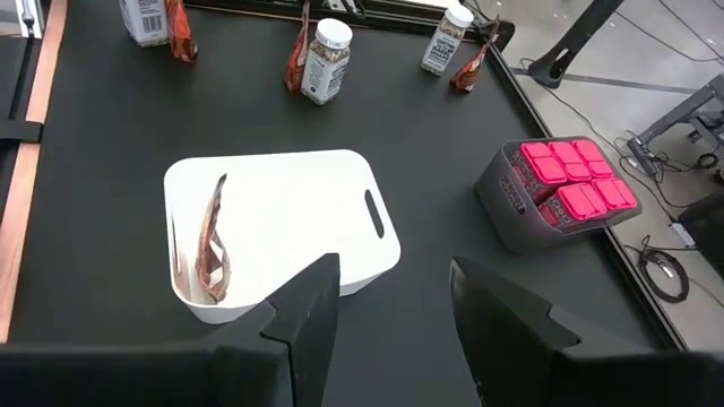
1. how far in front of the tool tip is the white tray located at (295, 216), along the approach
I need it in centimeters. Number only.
27.3
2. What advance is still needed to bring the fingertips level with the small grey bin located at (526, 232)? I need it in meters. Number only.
0.319
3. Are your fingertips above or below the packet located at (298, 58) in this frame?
below
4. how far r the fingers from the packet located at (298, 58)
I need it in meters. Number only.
0.439
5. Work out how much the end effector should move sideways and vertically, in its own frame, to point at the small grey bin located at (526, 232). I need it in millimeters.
right: 191; down: 136
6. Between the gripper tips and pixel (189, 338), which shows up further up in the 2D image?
the gripper tips
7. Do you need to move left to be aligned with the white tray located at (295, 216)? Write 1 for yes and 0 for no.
1
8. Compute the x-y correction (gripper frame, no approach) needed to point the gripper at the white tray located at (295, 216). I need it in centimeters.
left: 8.5; down: 9.6
